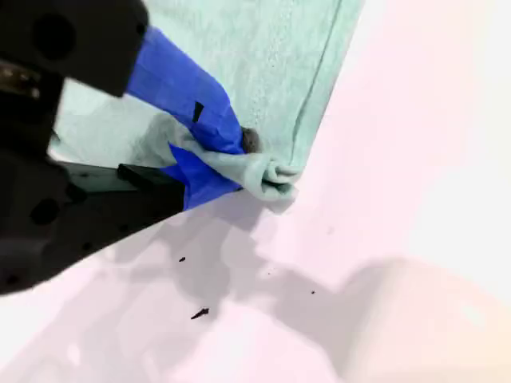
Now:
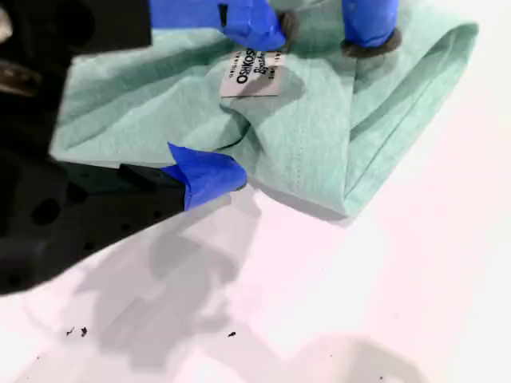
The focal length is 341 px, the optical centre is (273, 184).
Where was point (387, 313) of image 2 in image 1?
[314, 243]
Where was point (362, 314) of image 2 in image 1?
[290, 246]
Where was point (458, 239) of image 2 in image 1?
[391, 156]
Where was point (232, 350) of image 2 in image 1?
[178, 284]
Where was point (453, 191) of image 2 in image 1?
[389, 96]
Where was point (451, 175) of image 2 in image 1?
[386, 76]
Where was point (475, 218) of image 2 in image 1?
[413, 127]
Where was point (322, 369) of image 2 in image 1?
[253, 301]
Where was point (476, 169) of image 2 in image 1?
[417, 62]
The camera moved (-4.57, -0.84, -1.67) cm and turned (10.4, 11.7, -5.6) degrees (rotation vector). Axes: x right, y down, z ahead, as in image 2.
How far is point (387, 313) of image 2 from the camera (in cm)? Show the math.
Same point in image 1: (314, 243)
Lens distortion: too large to triangulate
Depth by eye ≈ 10.8 cm
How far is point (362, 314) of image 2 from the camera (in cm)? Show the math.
Same point in image 1: (290, 246)
Lens distortion: too large to triangulate
Depth by eye ≈ 11.0 cm
